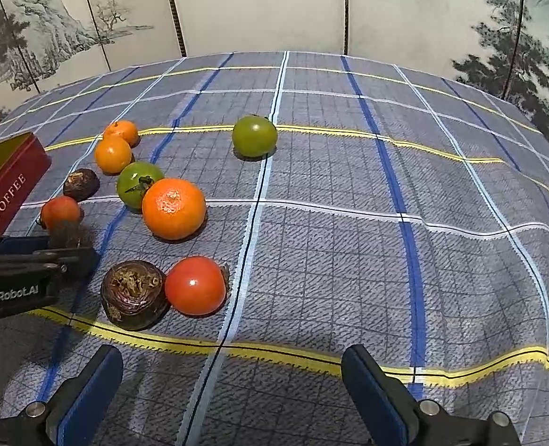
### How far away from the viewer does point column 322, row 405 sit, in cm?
11.6 cm

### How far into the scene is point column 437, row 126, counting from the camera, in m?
0.306 m

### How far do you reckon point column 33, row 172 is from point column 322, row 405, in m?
0.356 m

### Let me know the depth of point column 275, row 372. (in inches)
5.0 in

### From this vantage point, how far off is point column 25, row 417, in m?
0.043 m

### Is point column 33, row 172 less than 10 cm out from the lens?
No

